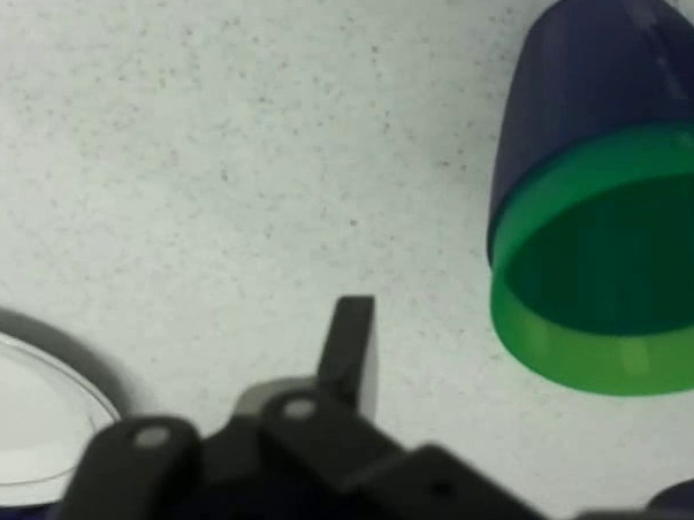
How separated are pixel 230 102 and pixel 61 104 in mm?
53

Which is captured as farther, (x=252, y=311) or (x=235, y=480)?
(x=252, y=311)

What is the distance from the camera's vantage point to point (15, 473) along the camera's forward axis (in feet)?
1.434

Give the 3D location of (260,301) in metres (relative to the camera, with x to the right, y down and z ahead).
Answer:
(-0.034, 0.016, 0.343)

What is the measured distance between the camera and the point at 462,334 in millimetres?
352

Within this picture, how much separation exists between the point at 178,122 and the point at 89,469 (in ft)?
0.613

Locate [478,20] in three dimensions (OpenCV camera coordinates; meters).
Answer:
(0.039, -0.071, 0.243)

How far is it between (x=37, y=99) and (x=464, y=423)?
235mm

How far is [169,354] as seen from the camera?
1.221ft

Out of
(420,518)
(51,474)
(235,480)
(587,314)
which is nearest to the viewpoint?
(420,518)

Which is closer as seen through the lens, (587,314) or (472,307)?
(587,314)

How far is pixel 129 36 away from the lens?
256 mm

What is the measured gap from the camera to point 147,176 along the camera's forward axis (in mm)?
297

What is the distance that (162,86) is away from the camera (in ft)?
0.881

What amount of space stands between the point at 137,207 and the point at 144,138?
0.033 m

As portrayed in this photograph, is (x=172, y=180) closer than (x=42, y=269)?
Yes

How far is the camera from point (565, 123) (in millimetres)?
182

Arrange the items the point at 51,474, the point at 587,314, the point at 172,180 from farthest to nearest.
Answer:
the point at 51,474 > the point at 172,180 > the point at 587,314

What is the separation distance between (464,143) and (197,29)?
91mm

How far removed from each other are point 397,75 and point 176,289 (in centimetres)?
13.4

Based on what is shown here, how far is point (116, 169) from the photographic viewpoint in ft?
0.969

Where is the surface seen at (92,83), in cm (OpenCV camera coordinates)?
(-7.8, -5.5, 27.0)

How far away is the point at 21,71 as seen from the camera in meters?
0.268
